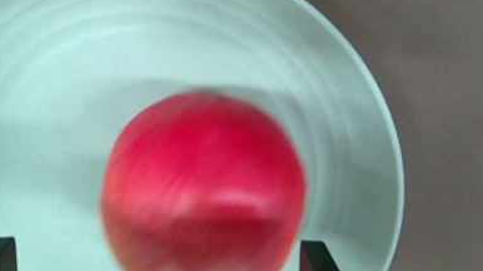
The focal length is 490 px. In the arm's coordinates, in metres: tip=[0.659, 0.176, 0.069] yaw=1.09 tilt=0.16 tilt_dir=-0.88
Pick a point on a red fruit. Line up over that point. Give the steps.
Red fruit: pixel (204, 186)
Where the gripper would land: (164, 242)
Error right in the picture ≈ 0.013 m
Error up in the picture ≈ 0.020 m
Picture right, in the arm's axes = (cos(yaw), sin(yaw)) = (cos(1.09), sin(1.09)) = (0.462, 0.887)
Picture up, in the arm's axes = (-sin(yaw), cos(yaw)) = (-0.887, 0.462)
Move = error right × picture right + error up × picture up = 0.013 × (0.462, 0.887) + 0.020 × (-0.887, 0.462) = (-0.012, 0.021) m
Target = tip + move = (0.659, 0.176) + (-0.012, 0.021) = (0.647, 0.197) m
Distance to move = √((-0.012)² + 0.021²) = 0.024 m
Lined up to begin with (within 0.02 m)? 0.024 ≥ 0.02, so no
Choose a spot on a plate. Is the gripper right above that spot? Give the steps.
Plate: pixel (14, 93)
Where the gripper would land: (164, 242)
Error right in the picture ≈ -0.074 m
Error up in the picture ≈ 0.037 m
Picture right, in the arm's axes = (cos(yaw), sin(yaw)) = (cos(1.09), sin(1.09)) = (0.462, 0.887)
Picture up, in the arm's axes = (-sin(yaw), cos(yaw)) = (-0.887, 0.462)
Move = error right × picture right + error up × picture up = -0.074 × (0.462, 0.887) + 0.037 × (-0.887, 0.462) = (-0.067, -0.049) m
Target = tip + move = (0.659, 0.176) + (-0.067, -0.049) = (0.592, 0.127) m
Distance to move = √((-0.067)² + (-0.049)²) = 0.083 m
Lined up (within 0.02 m)? 0.083 ≥ 0.02, so no
